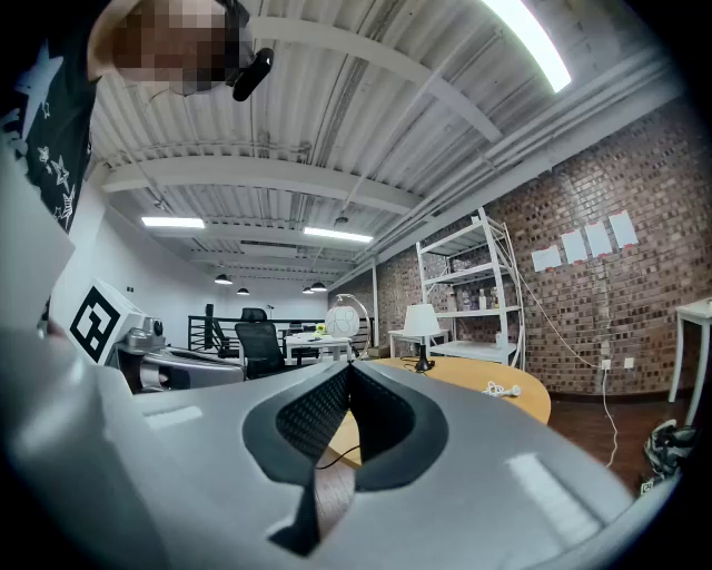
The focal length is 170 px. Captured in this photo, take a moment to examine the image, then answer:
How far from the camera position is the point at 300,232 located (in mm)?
3351

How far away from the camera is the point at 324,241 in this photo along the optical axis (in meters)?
3.551

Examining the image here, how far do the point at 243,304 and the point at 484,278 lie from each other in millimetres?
5243

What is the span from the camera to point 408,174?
6.624ft

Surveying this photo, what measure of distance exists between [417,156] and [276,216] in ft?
8.305

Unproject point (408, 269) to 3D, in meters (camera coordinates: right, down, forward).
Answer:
(1.034, -0.211, 3.138)

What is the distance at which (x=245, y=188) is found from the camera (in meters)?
2.044

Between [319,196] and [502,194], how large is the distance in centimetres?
252.2

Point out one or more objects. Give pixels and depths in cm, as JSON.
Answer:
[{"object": "table", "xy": [490, 383], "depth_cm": 43.9}]

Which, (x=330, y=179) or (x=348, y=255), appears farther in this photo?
(x=348, y=255)

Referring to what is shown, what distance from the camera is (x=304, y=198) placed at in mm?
2451

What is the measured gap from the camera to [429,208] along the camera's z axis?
2195 mm

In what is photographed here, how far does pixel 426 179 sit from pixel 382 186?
0.674 metres

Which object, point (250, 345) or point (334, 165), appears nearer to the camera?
point (250, 345)

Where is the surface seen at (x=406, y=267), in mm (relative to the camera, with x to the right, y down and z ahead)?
(1007, -258, 3195)

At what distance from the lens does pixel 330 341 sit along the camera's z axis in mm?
1915

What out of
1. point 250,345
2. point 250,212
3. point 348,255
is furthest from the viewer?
point 348,255

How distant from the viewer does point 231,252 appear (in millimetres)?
3943
